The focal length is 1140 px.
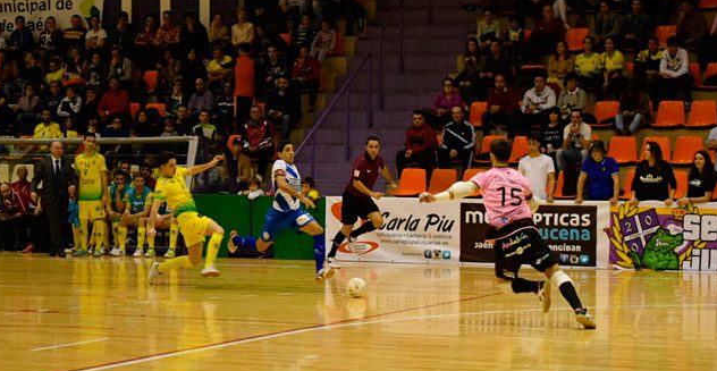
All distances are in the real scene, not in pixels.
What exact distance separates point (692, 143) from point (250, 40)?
1098cm

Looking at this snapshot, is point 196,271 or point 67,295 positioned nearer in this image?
point 67,295

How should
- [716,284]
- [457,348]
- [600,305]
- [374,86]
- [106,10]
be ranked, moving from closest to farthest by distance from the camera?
1. [457,348]
2. [600,305]
3. [716,284]
4. [374,86]
5. [106,10]

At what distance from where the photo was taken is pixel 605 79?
22.8 m

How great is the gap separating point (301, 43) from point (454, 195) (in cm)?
1599

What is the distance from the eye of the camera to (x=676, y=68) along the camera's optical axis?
72.5 ft

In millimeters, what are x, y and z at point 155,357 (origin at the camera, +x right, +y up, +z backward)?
(-1592, -1356, -8931)

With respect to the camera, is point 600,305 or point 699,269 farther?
point 699,269

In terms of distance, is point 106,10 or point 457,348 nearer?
point 457,348

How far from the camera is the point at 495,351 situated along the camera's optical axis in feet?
31.3

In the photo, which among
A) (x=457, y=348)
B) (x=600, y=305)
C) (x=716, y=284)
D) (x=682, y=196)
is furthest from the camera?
(x=682, y=196)

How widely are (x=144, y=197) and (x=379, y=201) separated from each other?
483 centimetres

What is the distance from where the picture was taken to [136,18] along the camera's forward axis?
3066 cm

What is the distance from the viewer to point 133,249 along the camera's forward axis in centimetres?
2314

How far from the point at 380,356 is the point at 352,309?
3703mm

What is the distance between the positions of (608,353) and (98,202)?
15.1 m

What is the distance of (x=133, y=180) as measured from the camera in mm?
22643

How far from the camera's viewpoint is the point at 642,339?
1032cm

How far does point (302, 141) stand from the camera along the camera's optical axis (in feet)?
84.0

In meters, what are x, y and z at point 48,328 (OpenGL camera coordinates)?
(-2.98, -1.37, -10.90)

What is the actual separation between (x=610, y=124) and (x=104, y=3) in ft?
50.1

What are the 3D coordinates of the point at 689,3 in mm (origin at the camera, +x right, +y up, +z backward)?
(6742, 3701, -23198)

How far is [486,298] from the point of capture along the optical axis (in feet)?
46.6
